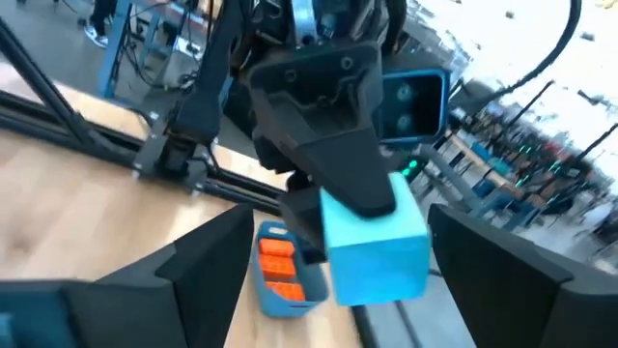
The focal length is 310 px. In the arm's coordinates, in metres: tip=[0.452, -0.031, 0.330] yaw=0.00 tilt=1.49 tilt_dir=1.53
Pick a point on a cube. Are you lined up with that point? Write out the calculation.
Cube: pixel (376, 246)
Going straight down, the gripper lands at: (337, 224)
Gap right in the image ≈ 0.009 m
Gap up in the image ≈ -0.013 m
Image right, in the arm's axes = (cos(yaw), sin(yaw)) = (cos(0.00), sin(0.00)) = (1.000, 0.000)
Image up, in the arm's axes = (-sin(yaw), cos(yaw)) = (0.000, 1.000)
Move = gap right × image right + gap up × image up = 0.009 × (1.000, 0.000) + (-0.013) × (0.000, 1.000) = (0.009, -0.013) m
New position = tip + move = (0.452, -0.031) + (0.009, -0.013) = (0.461, -0.044) m
Length of the move = √(0.009² + (-0.013)²) = 0.016 m
Lined up (within 0.02 m)? 0.016 < 0.02, so yes
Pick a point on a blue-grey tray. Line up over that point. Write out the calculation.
Blue-grey tray: pixel (291, 305)
Going straight down, the gripper lands at: (337, 224)
Gap right in the image ≈ 0.119 m (as if seen from straight overhead; perspective puts the point's pixel left of the landing spot)
Gap up in the image ≈ 0.232 m (as if seen from straight overhead; perspective puts the point's pixel below the landing spot)
Image right, in the arm's axes = (cos(yaw), sin(yaw)) = (cos(0.00), sin(0.00)) = (1.000, 0.000)
Image up, in the arm's axes = (-sin(yaw), cos(yaw)) = (0.000, 1.000)
Move = gap right × image right + gap up × image up = 0.119 × (1.000, 0.000) + 0.232 × (0.000, 1.000) = (0.119, 0.232) m
New position = tip + move = (0.452, -0.031) + (0.119, 0.232) = (0.571, 0.201) m
Length of the move = √(0.119² + 0.232²) = 0.261 m
Lined up to begin with (within 0.02 m)? 0.261 ≥ 0.02, so no
